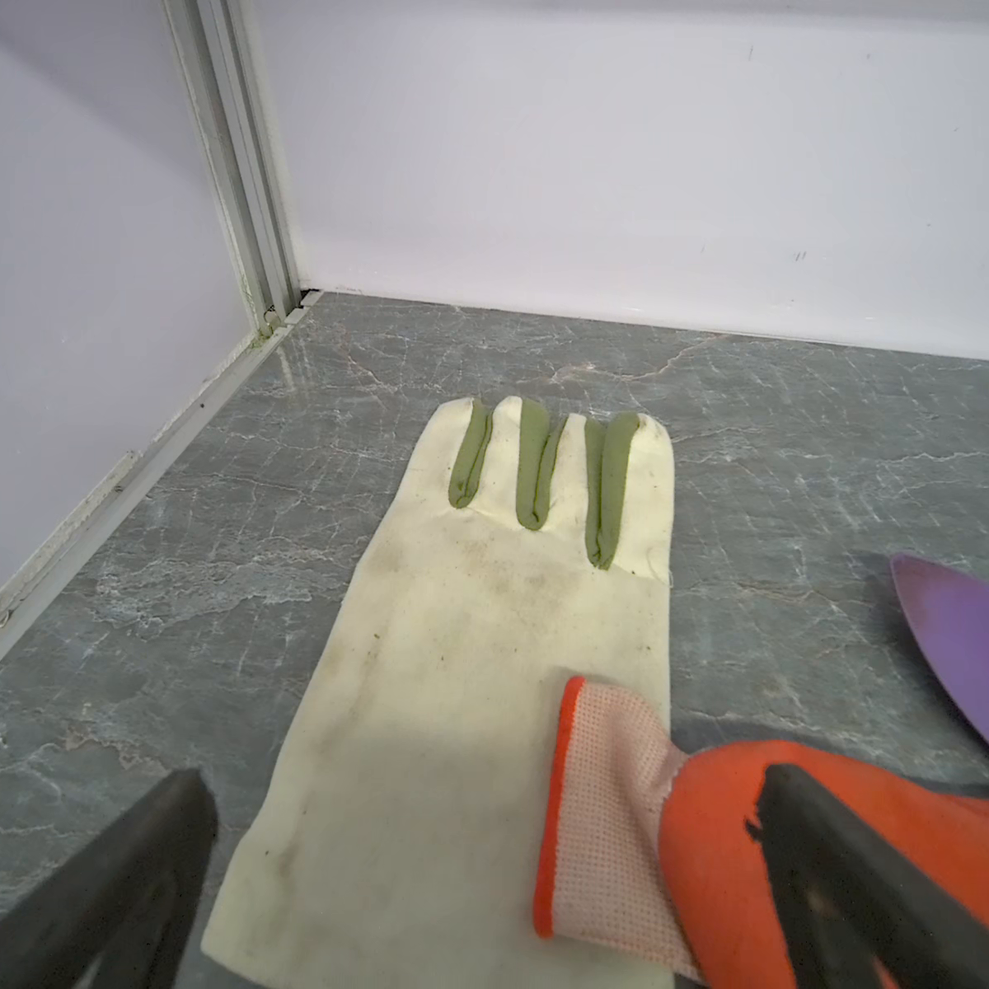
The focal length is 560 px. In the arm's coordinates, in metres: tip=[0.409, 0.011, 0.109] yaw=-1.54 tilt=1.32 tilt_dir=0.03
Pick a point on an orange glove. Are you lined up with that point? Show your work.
Orange glove: at (653, 883)
Going straight down, the gripper lands at: (471, 947)
Gap right in the image ≈ 0.052 m
Gap up in the image ≈ 0.011 m
Image right, in the arm's axes = (cos(yaw), sin(yaw)) = (cos(-1.54), sin(-1.54)) = (0.031, -1.000)
Image up, in the arm's axes = (-sin(yaw), cos(yaw)) = (1.000, 0.031)
Move = gap right · image right + gap up · image up = 0.052 · (0.031, -1.000) + 0.011 · (1.000, 0.031) = (0.013, -0.052) m
Goal = tip + move = (0.409, 0.011) + (0.013, -0.052) = (0.422, -0.041) m
Length of the move = √(0.013² + (-0.052)²) = 0.054 m
Lined up (within 0.02 m)? 0.054 ≥ 0.02, so no
